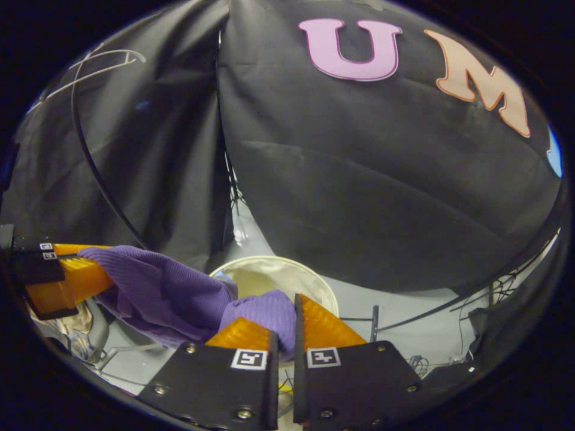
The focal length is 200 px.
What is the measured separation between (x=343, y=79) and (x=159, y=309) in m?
0.624

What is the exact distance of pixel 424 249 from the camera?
1.788 ft

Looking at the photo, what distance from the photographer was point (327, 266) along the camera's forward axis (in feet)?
2.792

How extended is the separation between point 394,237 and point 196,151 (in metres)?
0.779

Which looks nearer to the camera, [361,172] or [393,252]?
[361,172]

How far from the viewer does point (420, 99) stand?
11.95 inches

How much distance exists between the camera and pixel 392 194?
0.513m

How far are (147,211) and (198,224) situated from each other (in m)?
0.225

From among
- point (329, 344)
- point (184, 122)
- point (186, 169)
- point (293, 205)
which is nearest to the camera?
point (329, 344)

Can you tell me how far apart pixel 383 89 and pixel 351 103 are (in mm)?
107

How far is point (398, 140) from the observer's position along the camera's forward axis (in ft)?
1.368

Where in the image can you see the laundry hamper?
[314, 278]

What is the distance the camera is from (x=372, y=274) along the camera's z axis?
74.0 cm

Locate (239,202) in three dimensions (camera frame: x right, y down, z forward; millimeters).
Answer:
(-248, -79, 961)

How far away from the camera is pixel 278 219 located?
827mm

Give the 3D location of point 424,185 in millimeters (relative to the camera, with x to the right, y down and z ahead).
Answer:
(391, -99, 441)

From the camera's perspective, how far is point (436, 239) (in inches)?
19.70

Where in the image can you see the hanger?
(103, 72)

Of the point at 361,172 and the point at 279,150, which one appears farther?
the point at 279,150
